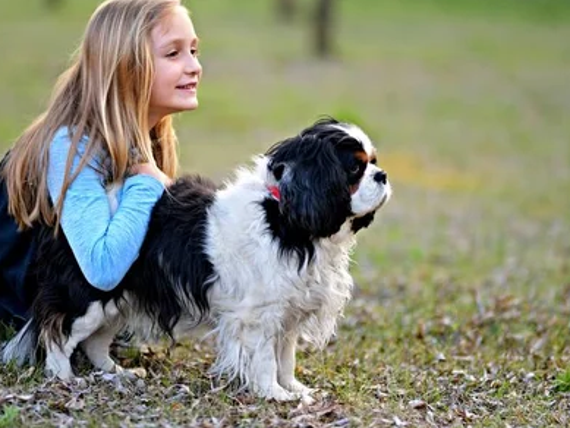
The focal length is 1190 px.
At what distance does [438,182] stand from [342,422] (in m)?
7.68

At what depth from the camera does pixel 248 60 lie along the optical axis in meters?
19.3

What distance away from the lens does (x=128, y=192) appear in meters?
5.17

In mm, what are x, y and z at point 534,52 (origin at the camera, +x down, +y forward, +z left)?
(-2925, 21570, -4497)

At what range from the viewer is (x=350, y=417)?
4.94 metres

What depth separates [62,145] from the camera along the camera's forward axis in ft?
16.9

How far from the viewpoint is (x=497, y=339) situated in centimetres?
678

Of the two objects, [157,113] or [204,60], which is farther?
[204,60]

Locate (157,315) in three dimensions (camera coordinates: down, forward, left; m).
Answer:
(0.45, 5.23, 0.56)

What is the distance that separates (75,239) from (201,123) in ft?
31.6

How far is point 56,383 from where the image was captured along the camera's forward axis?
509cm

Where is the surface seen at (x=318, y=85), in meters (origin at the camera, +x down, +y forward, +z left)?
(-1.86, 17.21, -0.49)

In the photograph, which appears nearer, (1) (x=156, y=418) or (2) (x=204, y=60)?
(1) (x=156, y=418)

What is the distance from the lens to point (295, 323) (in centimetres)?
520

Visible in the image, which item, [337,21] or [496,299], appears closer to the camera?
[496,299]

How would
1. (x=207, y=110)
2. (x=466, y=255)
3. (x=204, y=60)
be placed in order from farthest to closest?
(x=204, y=60) > (x=207, y=110) > (x=466, y=255)

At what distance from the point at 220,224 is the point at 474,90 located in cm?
1321

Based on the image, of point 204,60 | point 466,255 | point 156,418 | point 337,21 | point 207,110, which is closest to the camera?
point 156,418

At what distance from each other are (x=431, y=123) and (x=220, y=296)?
10.5 metres

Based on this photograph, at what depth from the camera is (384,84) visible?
17743 mm

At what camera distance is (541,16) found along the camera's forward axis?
26225 mm

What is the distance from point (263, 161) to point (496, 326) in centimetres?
253

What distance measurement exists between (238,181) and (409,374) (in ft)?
4.60
